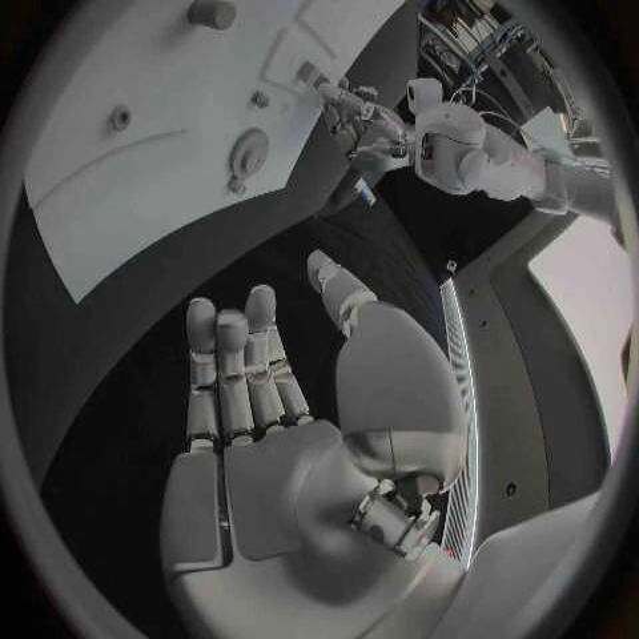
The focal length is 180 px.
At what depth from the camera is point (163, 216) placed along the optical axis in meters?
0.15

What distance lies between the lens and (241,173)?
7.86 inches

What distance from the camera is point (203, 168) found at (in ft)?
0.51

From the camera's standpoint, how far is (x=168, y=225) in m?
0.17

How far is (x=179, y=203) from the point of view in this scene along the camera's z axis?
159 mm

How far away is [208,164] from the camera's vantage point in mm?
158

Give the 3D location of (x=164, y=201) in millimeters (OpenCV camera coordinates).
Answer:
(-163, -102, 139)

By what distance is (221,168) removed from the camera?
0.588 ft

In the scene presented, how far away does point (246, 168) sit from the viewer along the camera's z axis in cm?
19.2

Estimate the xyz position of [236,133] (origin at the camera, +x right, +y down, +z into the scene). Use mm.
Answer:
(-92, -174, 157)

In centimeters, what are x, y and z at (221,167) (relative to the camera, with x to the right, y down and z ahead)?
(-11.7, -15.3, 17.8)

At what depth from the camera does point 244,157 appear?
18.2cm
